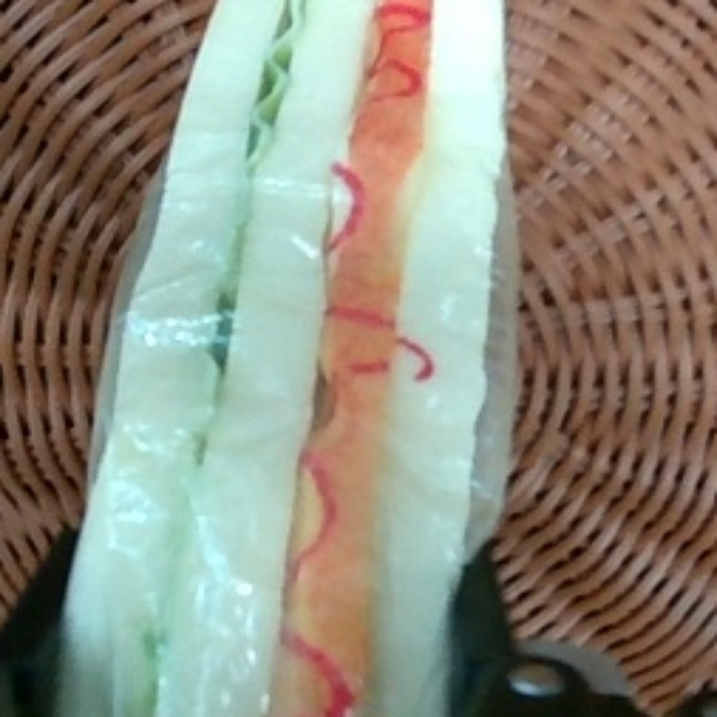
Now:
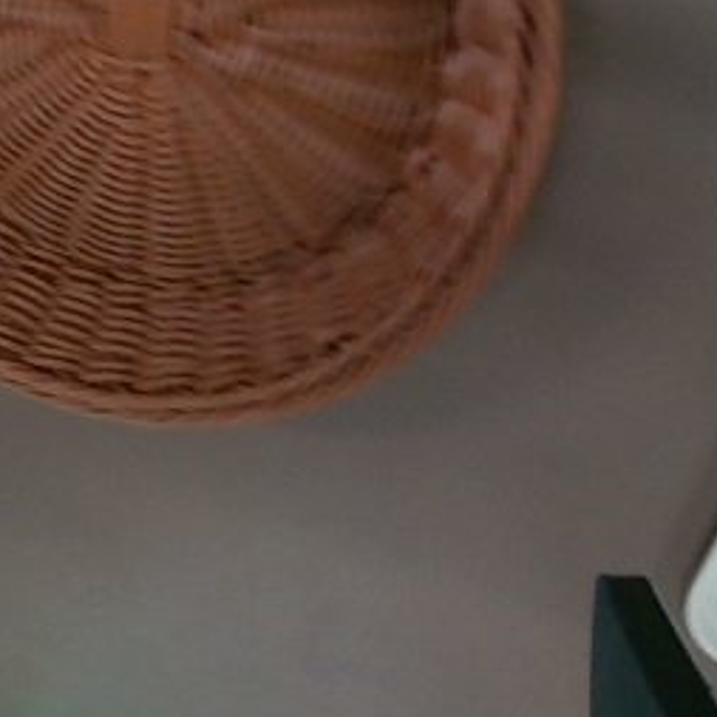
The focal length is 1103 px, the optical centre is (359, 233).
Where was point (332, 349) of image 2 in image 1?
out of view
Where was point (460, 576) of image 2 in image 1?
out of view
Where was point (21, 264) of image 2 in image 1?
out of view
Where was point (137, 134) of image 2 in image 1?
hidden
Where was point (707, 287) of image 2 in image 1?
out of view
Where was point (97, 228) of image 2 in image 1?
hidden
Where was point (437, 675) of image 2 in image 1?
out of view
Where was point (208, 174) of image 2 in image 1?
hidden
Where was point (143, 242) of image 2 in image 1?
hidden
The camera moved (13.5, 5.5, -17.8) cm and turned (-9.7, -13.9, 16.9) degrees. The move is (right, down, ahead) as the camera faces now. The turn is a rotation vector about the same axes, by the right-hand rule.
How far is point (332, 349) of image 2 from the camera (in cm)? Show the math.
In image 1: out of view, so can't triangulate
Depth ≈ 40.3 cm
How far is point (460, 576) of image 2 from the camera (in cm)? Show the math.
In image 1: out of view, so can't triangulate
Depth ≈ 49.2 cm
